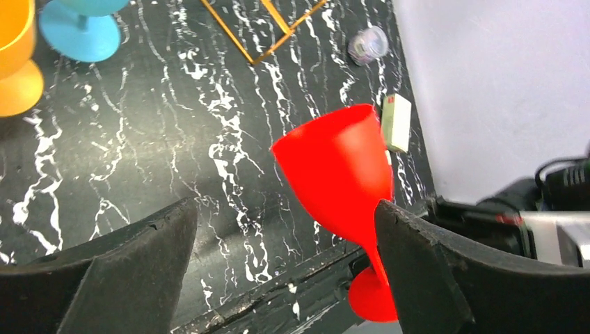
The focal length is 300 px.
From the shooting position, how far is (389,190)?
0.227 meters

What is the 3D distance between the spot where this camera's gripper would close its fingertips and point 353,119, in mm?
93

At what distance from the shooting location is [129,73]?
36.6cm

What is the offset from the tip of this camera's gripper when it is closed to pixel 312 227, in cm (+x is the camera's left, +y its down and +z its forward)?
(-4.1, 7.9, 36.0)

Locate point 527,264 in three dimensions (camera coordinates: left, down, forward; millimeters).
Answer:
(-57, 23, 71)

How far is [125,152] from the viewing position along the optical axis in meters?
0.356

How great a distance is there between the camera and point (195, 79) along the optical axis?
16.33 inches

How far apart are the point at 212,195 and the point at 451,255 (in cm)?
36.4

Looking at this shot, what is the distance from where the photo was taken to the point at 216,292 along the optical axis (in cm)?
40.3

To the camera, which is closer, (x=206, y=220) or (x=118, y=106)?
(x=118, y=106)

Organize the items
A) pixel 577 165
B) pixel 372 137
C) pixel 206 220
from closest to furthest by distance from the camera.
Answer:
pixel 372 137
pixel 577 165
pixel 206 220

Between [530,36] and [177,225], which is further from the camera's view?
[530,36]

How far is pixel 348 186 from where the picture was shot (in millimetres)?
209

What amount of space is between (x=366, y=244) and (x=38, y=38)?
15.49 inches

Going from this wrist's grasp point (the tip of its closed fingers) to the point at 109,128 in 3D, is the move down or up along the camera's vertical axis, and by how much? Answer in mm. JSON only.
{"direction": "up", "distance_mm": 66}

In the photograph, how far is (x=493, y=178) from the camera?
0.675m

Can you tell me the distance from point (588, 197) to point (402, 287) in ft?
0.830

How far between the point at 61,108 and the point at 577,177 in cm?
51.2

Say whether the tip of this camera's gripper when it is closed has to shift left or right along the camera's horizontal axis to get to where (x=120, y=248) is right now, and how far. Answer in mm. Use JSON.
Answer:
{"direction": "left", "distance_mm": 45}

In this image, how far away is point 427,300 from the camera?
0.309ft

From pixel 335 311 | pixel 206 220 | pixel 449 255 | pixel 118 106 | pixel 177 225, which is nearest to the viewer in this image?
pixel 449 255

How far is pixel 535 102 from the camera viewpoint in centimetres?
58.4

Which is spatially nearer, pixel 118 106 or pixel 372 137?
pixel 372 137

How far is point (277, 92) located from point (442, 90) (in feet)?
1.472

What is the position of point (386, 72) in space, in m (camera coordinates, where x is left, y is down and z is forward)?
(-0.217, -0.219, 0.672)

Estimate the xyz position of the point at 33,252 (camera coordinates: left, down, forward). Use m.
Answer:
(0.259, 0.083, 0.299)

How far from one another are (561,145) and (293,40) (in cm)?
54.5
